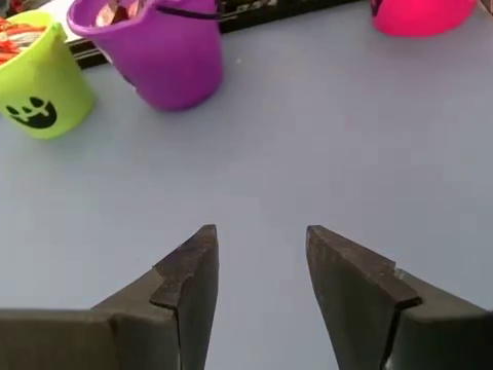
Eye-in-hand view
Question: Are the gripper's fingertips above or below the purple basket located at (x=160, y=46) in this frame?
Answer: below

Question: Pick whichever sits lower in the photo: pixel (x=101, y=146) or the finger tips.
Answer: the finger tips

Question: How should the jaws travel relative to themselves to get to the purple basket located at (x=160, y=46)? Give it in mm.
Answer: left: 82 millimetres, then up: 75 millimetres, then forward: 260 millimetres

